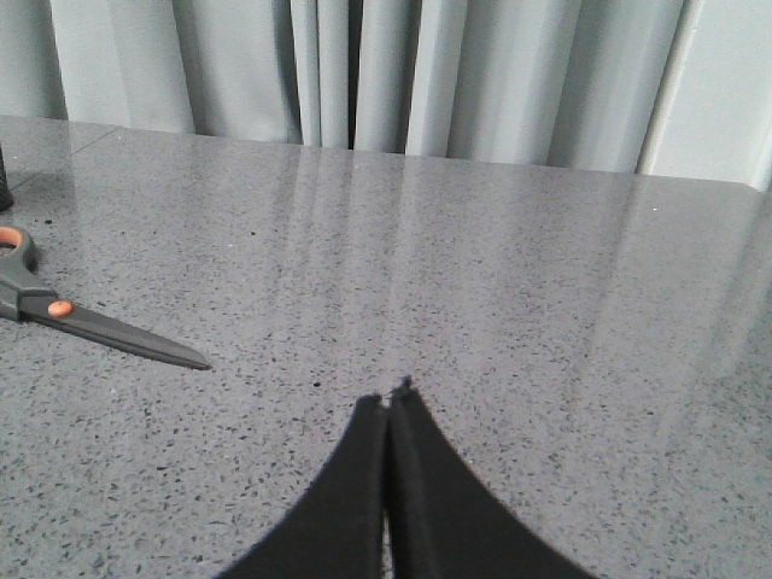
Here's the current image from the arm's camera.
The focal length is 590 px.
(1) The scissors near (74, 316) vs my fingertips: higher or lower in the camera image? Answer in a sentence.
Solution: In the camera image, the scissors near (74, 316) appears higher than the fingertips.
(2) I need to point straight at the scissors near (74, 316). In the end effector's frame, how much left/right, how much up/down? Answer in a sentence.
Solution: The sideways and vertical offset from the gripper's axis to the scissors near (74, 316) is 146 millimeters to the left and 44 millimeters down.
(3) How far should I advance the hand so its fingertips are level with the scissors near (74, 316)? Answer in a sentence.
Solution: The approach-axis offset between the TCP and the scissors near (74, 316) is 157 millimeters.
